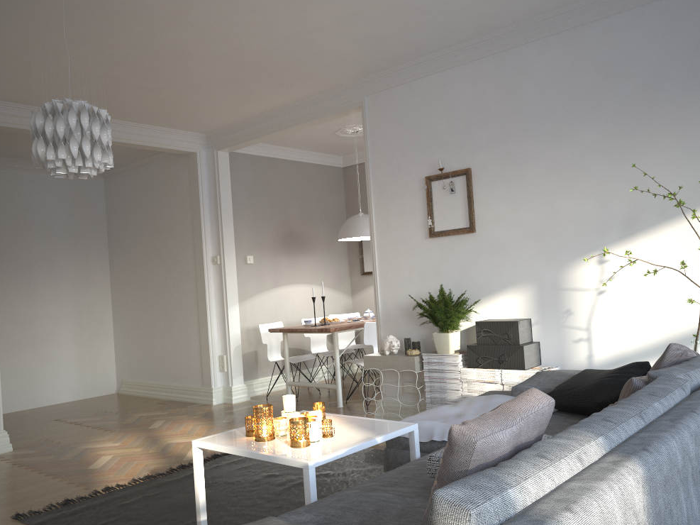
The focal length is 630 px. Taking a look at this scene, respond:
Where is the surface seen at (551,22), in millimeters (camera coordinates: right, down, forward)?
(1304, -1554, 4113)

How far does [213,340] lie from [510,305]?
333cm

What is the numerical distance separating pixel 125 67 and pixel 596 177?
10.9 ft

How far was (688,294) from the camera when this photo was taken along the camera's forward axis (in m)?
3.64

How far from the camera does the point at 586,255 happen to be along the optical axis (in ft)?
13.2

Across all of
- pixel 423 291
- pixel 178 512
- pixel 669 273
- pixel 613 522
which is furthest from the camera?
pixel 423 291

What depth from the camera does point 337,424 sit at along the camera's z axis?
2.82 metres

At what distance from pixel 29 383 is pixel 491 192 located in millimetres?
5540

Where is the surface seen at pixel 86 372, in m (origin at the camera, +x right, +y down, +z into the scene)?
(-3.15, 1.32, 7.48)

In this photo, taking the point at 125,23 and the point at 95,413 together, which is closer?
the point at 125,23

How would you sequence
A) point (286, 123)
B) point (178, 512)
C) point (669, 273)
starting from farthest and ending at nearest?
point (286, 123), point (669, 273), point (178, 512)

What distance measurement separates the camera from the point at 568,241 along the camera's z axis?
411cm

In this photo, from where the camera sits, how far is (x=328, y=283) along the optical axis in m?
7.86

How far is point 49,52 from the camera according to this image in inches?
163

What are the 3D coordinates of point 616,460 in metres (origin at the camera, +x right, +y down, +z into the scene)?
(0.60, 0.44, 1.40)

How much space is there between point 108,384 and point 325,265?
3031 millimetres

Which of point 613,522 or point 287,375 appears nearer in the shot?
point 613,522

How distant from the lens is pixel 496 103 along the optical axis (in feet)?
14.5

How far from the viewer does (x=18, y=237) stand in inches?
277

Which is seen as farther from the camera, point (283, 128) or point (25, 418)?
point (25, 418)

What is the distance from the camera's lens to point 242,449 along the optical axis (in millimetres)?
2481

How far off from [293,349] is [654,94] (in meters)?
4.79

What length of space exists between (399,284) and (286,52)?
6.36ft
